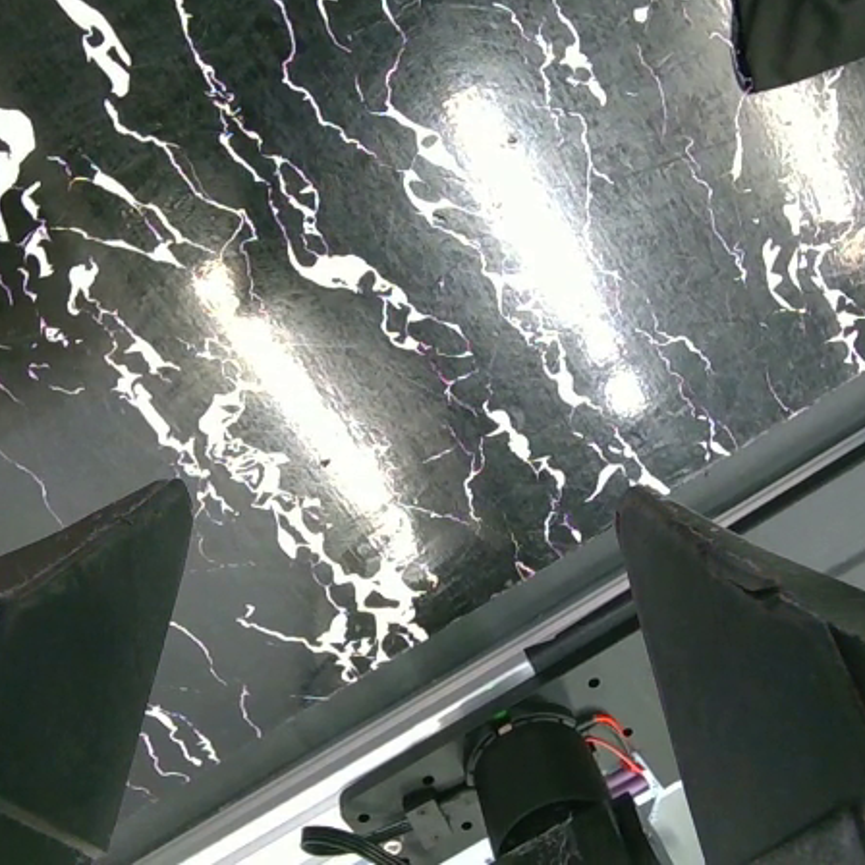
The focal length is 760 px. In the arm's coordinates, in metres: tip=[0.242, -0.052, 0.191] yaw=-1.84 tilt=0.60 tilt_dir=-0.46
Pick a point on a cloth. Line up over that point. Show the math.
Cloth: at (821, 4)
Going straight down, the gripper lands at: (354, 337)
Gap right in the image ≈ 0.186 m
Gap up in the image ≈ 0.135 m
Image right, in the arm's axes = (cos(yaw), sin(yaw)) = (cos(-1.84), sin(-1.84)) = (-0.266, -0.964)
Image up, in the arm's axes = (-sin(yaw), cos(yaw)) = (0.964, -0.266)
Move = gap right · image right + gap up · image up = 0.186 · (-0.266, -0.964) + 0.135 · (0.964, -0.266) = (0.081, -0.215) m
Target = tip + move = (0.242, -0.052) + (0.081, -0.215) = (0.323, -0.267) m
Length of the move = √(0.081² + (-0.215)²) = 0.230 m
Lined up before the move (within 0.02 m)? 0.230 ≥ 0.02, so no
